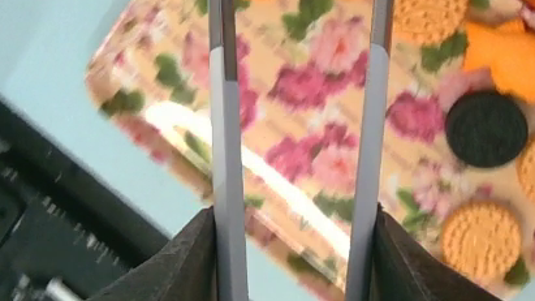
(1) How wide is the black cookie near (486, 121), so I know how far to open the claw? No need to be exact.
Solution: 0.05 metres.
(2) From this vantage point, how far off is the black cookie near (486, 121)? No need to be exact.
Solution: 0.32 metres.
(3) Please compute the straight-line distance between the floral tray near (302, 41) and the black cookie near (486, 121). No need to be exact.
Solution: 0.12 metres.
